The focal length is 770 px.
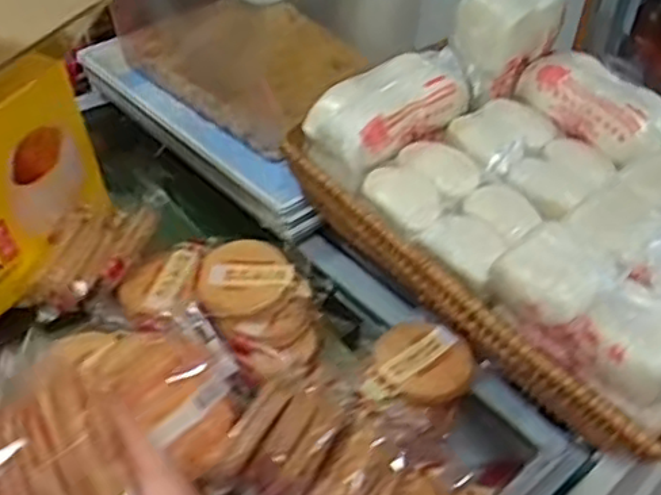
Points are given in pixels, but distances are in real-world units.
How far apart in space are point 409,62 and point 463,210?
0.534ft

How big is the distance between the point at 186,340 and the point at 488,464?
0.308 meters

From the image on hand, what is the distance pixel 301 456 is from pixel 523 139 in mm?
363

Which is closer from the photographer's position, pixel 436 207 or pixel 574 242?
pixel 574 242

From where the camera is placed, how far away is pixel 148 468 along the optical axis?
29.2 centimetres

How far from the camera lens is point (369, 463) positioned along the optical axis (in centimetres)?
50.7

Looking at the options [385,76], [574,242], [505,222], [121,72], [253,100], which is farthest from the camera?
[121,72]

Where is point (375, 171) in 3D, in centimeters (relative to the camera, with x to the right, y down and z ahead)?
(4.1, -6.8, 69.4)

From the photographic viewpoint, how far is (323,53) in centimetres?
92.9

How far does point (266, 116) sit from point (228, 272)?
20.7cm

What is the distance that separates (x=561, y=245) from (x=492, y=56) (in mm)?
259

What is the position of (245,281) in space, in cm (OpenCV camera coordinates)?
(-7.1, 3.0, 66.5)

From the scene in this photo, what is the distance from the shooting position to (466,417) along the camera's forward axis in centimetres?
70.4

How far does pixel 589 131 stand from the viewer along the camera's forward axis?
704mm

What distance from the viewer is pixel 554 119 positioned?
732 millimetres

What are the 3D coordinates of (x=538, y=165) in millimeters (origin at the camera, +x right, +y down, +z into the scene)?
(187, -74, 684)

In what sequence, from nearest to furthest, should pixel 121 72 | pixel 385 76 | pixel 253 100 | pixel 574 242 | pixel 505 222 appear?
1. pixel 574 242
2. pixel 505 222
3. pixel 385 76
4. pixel 253 100
5. pixel 121 72

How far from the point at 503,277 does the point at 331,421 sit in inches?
6.73

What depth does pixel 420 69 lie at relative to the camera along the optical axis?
72.4 centimetres

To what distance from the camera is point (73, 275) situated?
2.187 ft

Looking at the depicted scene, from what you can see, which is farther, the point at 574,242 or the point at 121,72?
the point at 121,72

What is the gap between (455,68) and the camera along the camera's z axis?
0.732 m

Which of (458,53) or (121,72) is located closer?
(458,53)
